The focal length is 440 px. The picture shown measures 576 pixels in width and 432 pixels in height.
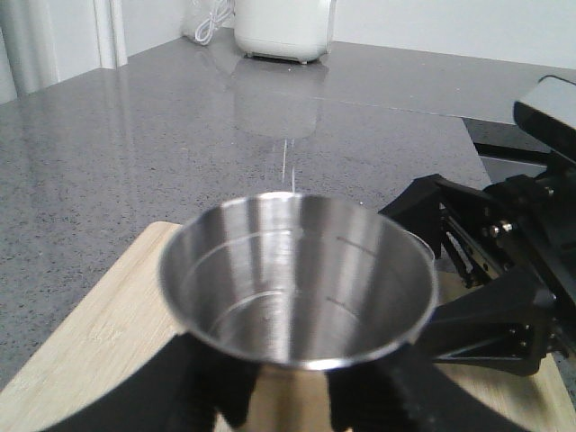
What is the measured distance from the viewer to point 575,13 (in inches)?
44.60

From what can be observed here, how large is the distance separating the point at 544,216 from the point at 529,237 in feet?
0.044

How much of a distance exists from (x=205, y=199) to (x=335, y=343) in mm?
302

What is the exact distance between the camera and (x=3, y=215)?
36.3 centimetres

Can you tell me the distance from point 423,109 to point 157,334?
62.2 centimetres

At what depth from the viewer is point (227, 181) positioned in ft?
1.487

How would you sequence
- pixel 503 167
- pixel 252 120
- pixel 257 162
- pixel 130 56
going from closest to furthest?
pixel 257 162 < pixel 252 120 < pixel 503 167 < pixel 130 56

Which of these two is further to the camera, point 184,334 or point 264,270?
point 264,270

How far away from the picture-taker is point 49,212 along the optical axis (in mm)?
373

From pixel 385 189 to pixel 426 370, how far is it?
1.316 ft

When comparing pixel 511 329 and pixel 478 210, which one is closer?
pixel 511 329

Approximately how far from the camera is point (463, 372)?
0.245 meters

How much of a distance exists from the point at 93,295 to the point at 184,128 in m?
0.338

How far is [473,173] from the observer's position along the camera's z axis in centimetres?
53.2

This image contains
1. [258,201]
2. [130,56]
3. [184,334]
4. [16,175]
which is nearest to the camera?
[184,334]

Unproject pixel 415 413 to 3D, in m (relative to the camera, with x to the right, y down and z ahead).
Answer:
(0.020, 0.034, 0.070)

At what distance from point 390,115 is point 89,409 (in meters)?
0.680

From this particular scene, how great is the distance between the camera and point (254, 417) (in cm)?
8.6

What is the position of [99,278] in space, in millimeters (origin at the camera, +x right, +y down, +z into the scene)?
(-130, 55, 307)

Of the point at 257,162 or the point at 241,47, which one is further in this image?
the point at 241,47

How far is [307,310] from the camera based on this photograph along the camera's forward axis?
5.36 inches

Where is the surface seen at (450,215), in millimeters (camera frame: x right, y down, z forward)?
(101, 11, 277)

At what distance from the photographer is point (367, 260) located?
0.122 metres
